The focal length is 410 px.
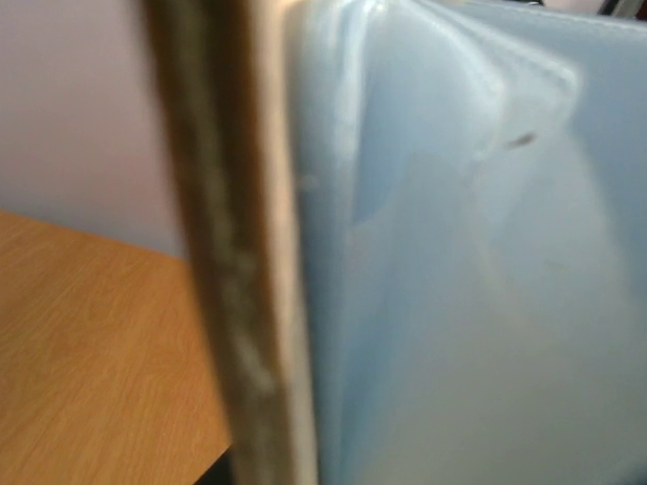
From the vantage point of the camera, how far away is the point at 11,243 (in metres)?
0.616

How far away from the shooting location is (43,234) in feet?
2.176

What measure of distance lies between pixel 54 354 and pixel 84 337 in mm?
41

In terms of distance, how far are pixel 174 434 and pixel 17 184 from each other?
539mm

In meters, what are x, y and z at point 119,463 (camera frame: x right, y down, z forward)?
(-0.198, 0.214, 0.393)

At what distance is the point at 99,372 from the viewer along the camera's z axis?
0.472 m

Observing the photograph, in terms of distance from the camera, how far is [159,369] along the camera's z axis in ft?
1.662

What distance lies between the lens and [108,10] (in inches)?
23.31

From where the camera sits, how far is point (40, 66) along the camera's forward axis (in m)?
0.617

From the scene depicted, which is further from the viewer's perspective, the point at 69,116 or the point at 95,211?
the point at 95,211

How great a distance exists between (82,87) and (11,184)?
0.220m

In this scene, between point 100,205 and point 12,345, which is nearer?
point 12,345

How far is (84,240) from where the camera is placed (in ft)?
2.251

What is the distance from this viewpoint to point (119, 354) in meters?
0.504

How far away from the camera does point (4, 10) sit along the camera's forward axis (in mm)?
583

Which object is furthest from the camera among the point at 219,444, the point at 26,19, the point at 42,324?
the point at 26,19

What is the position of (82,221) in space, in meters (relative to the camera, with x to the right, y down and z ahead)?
(-0.432, -0.038, 0.723)

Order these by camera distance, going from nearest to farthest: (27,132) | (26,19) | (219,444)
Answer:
1. (219,444)
2. (26,19)
3. (27,132)

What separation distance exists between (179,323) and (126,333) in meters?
0.075

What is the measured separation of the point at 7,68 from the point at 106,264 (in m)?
0.334

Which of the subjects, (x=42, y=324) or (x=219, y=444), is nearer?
(x=219, y=444)

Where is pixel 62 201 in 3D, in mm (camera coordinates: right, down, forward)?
(-458, -72, 706)

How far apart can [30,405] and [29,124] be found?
468 mm
